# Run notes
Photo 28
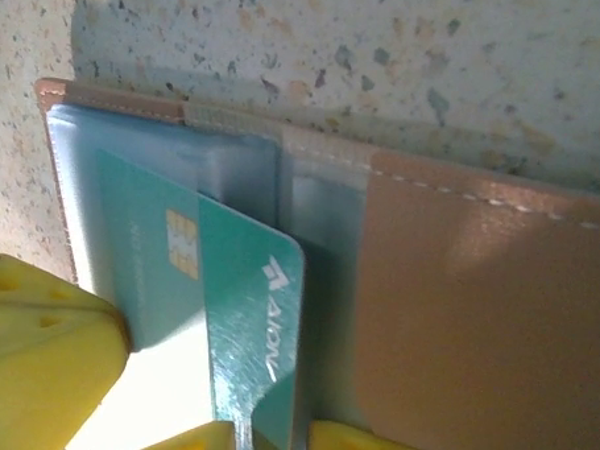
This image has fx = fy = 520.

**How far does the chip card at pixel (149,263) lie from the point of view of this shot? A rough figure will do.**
That's 4 inches.

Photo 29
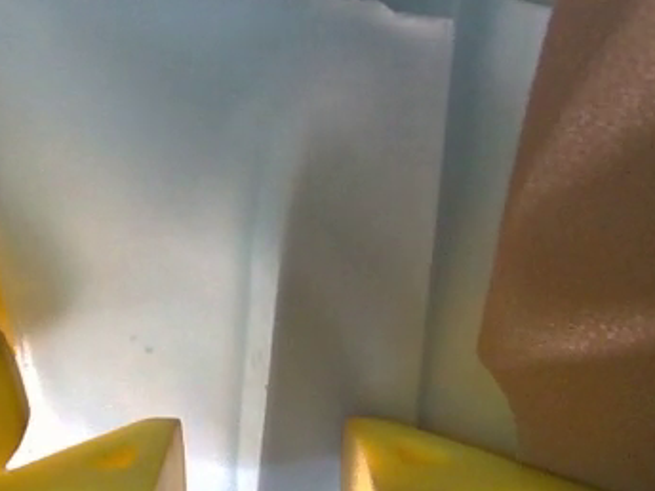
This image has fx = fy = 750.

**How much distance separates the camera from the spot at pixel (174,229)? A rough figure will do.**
The spot at pixel (174,229) sits about 3 inches away.

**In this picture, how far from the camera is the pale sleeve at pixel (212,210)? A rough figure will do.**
Depth: 3 inches.

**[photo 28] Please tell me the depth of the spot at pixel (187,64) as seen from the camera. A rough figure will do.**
Roughly 4 inches from the viewpoint.

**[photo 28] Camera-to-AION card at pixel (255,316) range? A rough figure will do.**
It's 3 inches away.

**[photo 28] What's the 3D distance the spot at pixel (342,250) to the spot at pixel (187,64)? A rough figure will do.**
Best guess: 2 inches.

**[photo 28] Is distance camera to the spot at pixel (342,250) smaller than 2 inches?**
nope

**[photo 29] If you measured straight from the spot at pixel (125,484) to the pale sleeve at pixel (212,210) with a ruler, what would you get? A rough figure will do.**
It comes to 1 inch.

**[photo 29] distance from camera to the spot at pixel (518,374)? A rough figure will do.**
It's about 3 inches away.

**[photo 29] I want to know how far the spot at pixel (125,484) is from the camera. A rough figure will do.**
3 inches from the camera.

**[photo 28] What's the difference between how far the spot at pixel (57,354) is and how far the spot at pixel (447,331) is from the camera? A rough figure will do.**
1 inch more distance.

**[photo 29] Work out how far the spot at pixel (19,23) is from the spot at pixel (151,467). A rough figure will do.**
The distance is about 2 inches.

